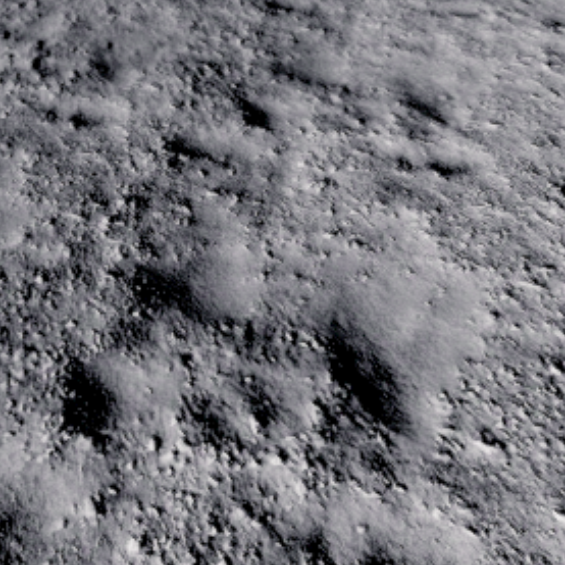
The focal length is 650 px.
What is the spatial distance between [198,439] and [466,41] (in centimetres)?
688

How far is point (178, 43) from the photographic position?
29.3ft

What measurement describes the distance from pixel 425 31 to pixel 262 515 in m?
7.44

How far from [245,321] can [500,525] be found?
2.32 metres

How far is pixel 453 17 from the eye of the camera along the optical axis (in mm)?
9404

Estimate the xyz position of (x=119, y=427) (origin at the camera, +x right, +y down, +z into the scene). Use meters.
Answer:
(-1.10, 0.95, 4.58)

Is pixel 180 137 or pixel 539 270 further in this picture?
pixel 180 137

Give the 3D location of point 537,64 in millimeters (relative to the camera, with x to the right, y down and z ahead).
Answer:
(3299, -2843, 8128)

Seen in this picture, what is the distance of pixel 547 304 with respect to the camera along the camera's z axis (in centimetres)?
515

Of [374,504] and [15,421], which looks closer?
[374,504]

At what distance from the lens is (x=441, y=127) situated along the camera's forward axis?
7.19 m

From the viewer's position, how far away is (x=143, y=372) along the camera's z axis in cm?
491

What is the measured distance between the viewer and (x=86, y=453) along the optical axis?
4.44 meters

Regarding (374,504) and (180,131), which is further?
(180,131)

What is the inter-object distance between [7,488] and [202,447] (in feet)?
4.02

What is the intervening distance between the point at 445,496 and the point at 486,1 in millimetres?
8358

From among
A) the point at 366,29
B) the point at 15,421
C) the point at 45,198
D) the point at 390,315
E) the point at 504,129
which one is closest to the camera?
the point at 15,421

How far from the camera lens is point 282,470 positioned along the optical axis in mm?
4285

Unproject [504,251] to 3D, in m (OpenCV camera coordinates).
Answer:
(1.93, -0.29, 5.64)

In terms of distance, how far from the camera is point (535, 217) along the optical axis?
5951 mm

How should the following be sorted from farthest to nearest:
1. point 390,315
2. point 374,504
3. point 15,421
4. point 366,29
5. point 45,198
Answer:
1. point 366,29
2. point 45,198
3. point 390,315
4. point 15,421
5. point 374,504

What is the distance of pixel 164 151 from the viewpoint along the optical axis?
23.1ft

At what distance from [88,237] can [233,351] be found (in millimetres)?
1958
